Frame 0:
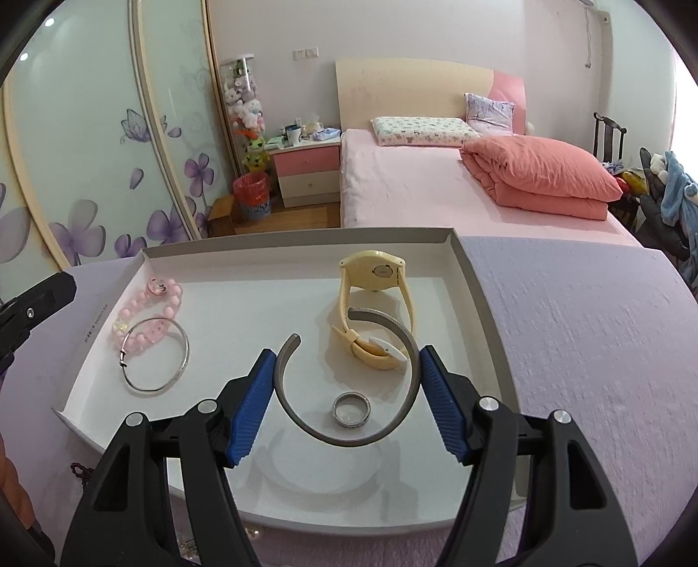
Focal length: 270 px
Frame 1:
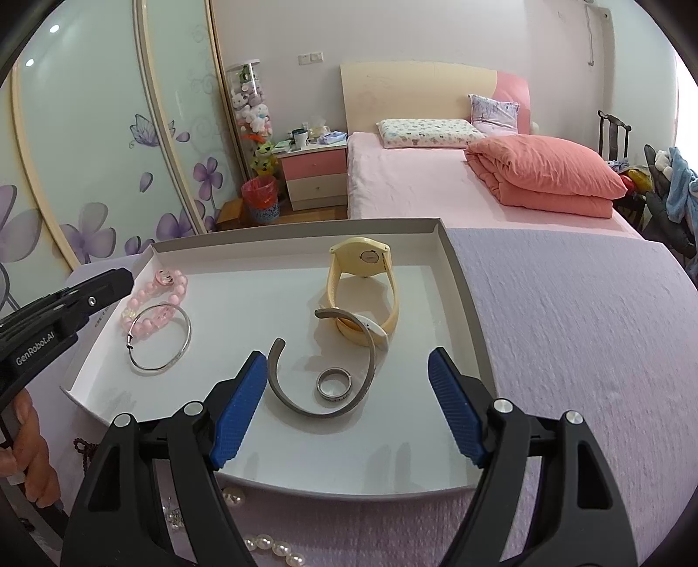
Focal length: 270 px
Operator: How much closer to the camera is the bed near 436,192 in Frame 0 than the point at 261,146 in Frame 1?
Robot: 714 millimetres
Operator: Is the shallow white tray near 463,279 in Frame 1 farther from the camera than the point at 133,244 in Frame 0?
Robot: nope
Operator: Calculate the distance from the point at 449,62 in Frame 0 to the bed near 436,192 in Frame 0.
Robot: around 1324 millimetres
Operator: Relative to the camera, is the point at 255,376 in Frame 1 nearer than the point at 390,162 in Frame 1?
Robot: yep
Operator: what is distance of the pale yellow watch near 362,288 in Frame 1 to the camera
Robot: around 216 millimetres
